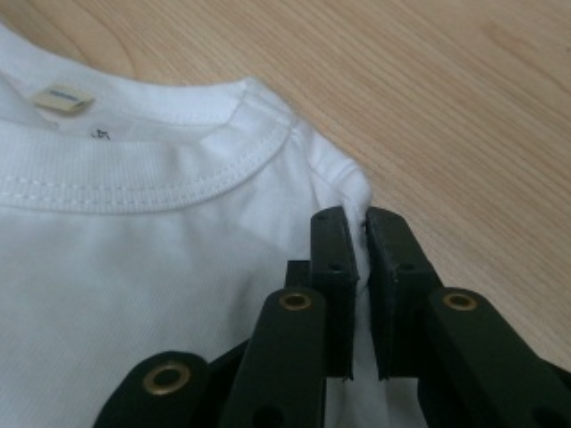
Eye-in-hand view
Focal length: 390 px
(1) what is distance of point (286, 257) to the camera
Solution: 9.9 centimeters
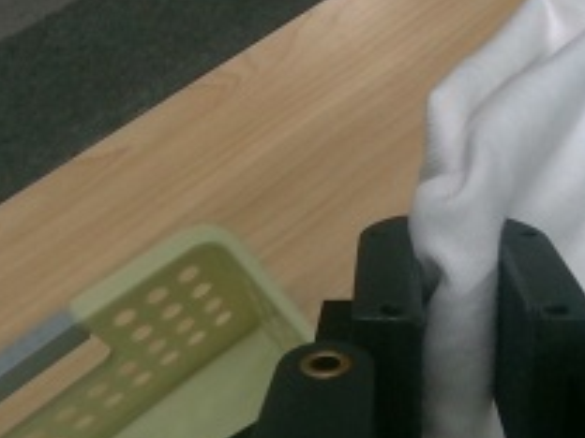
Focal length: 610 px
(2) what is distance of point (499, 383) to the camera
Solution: 8.7 centimeters
